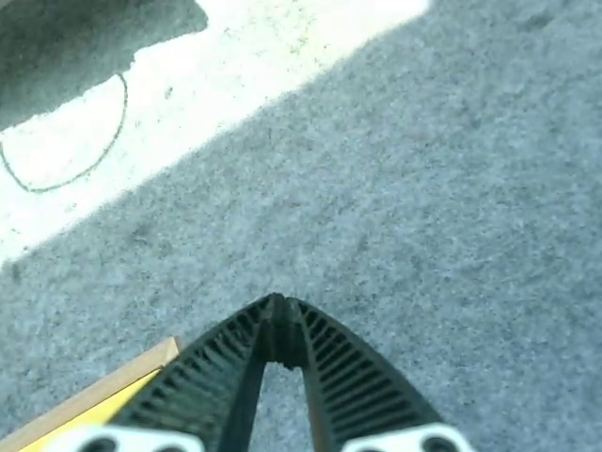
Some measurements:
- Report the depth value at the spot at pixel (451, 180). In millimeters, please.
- 181mm
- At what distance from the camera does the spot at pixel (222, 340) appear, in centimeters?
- 10.7cm
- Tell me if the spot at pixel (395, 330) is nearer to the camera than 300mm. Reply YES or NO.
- YES
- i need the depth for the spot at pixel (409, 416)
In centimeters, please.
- 8.3cm
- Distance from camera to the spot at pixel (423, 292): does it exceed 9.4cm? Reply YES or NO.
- YES
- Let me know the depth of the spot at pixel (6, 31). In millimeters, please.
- 314mm
